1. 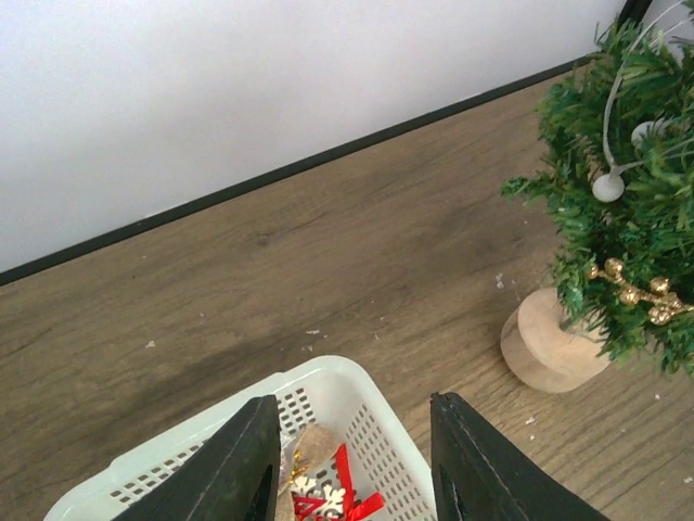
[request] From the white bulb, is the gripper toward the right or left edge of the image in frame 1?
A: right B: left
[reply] B: left
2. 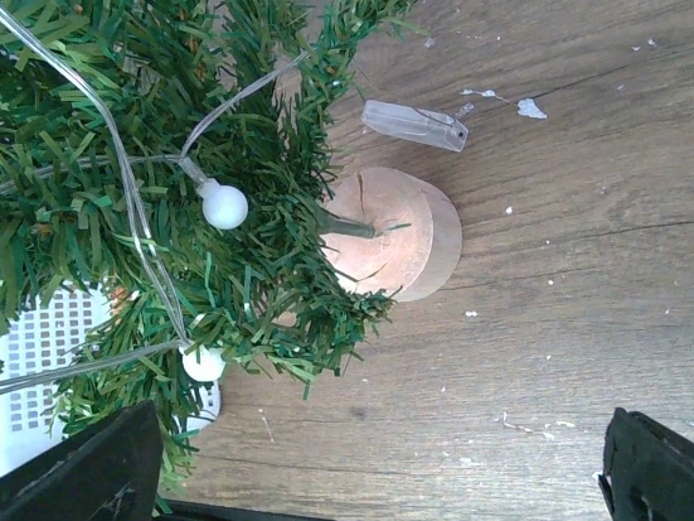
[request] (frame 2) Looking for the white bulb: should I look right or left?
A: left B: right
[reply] A: left
